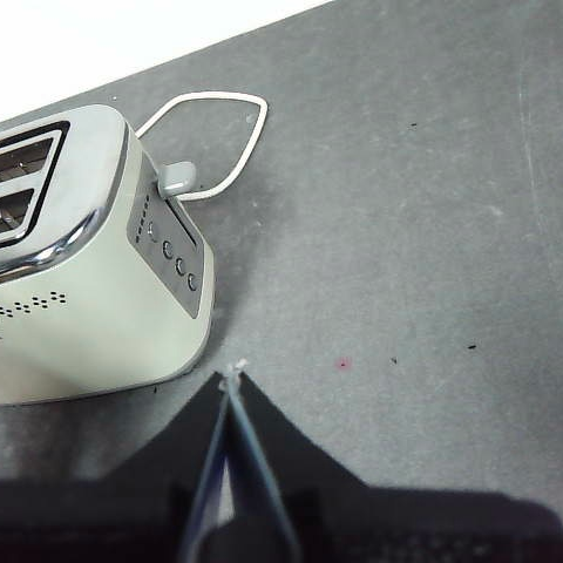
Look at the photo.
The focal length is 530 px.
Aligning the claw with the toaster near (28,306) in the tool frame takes 13.2 cm to the left and 6.5 cm down.
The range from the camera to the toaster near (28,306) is 33.6 cm.
